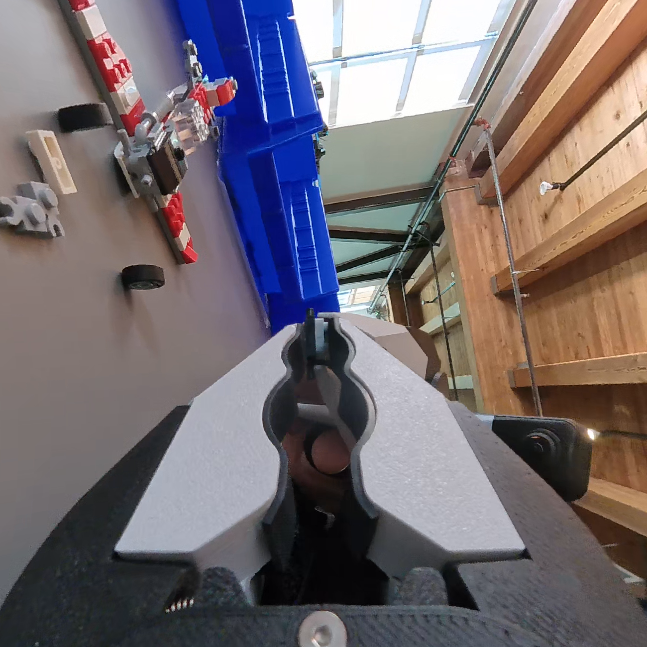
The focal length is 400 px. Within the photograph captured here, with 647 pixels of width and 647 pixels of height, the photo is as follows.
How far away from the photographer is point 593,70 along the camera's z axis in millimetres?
3349

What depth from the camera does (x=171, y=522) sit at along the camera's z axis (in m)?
0.07

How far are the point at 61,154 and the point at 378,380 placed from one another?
121 mm

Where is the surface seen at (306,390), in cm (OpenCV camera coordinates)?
(-1.0, 4.2, 24.1)

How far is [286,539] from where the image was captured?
0.239ft

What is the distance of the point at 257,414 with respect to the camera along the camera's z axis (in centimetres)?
9.0

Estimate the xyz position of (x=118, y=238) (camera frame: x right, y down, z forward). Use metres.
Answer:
(-0.078, -0.031, 0.158)

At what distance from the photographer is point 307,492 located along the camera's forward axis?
234 mm

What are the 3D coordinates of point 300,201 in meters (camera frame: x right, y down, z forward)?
(-0.037, -0.191, 0.680)

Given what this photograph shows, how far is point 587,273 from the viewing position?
3891 millimetres

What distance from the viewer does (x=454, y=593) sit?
5.7 centimetres

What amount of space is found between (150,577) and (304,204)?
0.66m

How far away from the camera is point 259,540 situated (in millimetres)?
66

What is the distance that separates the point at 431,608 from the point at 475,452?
0.04 meters

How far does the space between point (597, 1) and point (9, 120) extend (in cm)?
449.6

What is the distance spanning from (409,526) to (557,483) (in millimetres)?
194

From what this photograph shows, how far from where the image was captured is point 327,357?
0.450 ft
